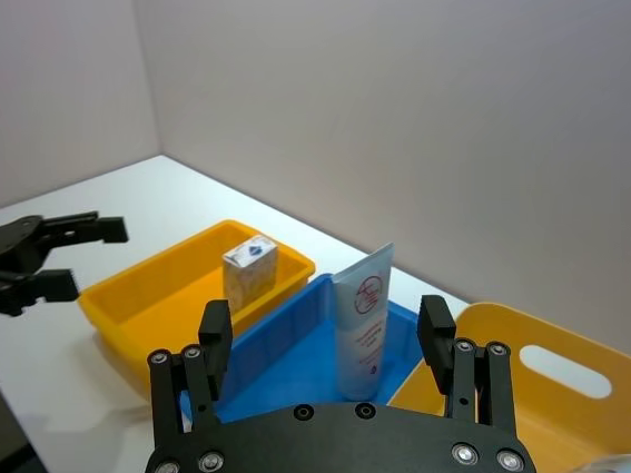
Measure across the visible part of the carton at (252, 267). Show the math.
Physical size ≈ 8.4 cm
Edges: (224, 289), (278, 248)
Size in the image = √((278 − 224)² + (289 − 248)²) = 68 px
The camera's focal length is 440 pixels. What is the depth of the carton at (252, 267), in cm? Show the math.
Distance = focal length × physical size / size in the image = 440 × 8.4 / 68 = 54.4 cm
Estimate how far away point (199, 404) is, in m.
0.142
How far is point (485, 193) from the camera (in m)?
0.506
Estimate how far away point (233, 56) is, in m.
0.681
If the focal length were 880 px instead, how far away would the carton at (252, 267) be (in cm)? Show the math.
Distance = focal length × physical size / size in the image = 880 × 8.4 / 68 = 108.7 cm
